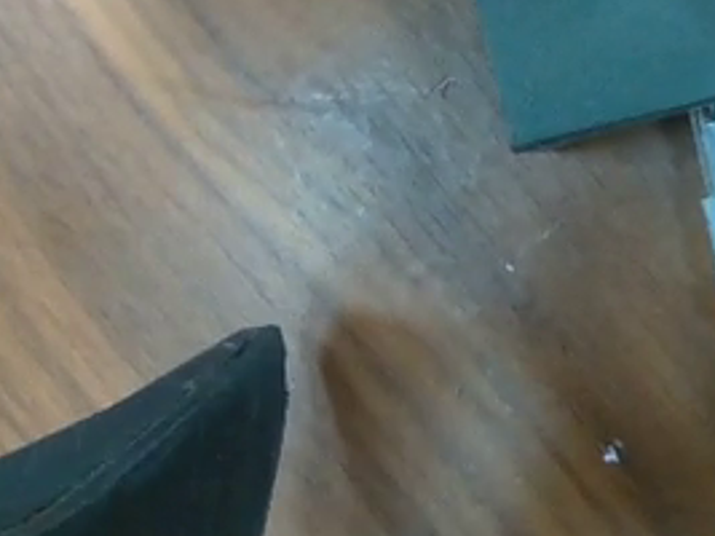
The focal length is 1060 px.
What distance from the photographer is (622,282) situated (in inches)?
5.96

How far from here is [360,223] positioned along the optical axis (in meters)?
0.16

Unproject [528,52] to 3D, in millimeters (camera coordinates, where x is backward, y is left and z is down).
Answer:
(-131, -22, -27)

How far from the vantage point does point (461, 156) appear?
0.516ft

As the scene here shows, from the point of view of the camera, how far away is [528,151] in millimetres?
153

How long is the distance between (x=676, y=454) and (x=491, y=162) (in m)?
0.05

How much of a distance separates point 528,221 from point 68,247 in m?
0.08

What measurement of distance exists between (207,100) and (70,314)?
0.04 metres

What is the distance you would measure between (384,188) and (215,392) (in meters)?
0.05

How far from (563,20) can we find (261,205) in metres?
0.06

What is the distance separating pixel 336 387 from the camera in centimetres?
16.8

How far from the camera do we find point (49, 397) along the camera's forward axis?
186 mm

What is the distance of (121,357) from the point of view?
0.18m

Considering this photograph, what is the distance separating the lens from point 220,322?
0.570ft

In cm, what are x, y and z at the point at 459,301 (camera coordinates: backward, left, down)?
(-16.0, -1.6, 0.5)

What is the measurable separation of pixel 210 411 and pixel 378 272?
0.164 feet

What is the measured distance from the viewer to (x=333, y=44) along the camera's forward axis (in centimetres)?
16.2

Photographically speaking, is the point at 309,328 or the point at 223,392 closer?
the point at 223,392

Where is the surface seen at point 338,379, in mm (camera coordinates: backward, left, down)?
(-168, 2, 17)
